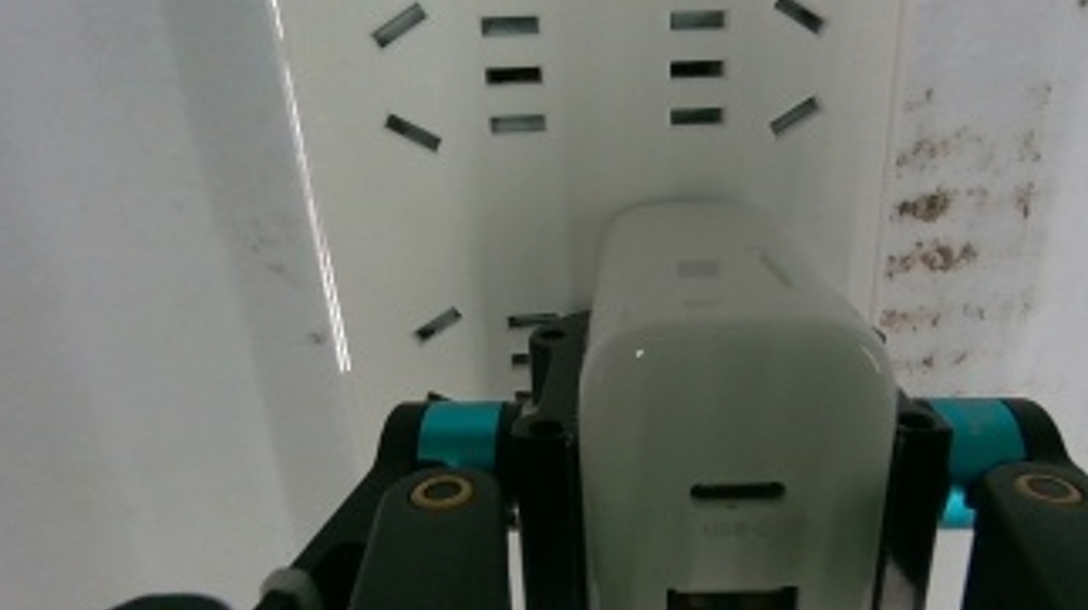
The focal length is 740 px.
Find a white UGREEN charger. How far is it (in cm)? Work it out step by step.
Location: (739, 385)
Endpoints: (581, 468), (887, 468)
Size in pixels = 887 - 581 = 306 px
True size: about 3.1 cm
Distance from the camera = focal length * true size / size in pixels = 740 * 3.1 / 306 = 7.5 cm
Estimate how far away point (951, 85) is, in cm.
13.5
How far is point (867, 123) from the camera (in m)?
0.107
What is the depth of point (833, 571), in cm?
7.8
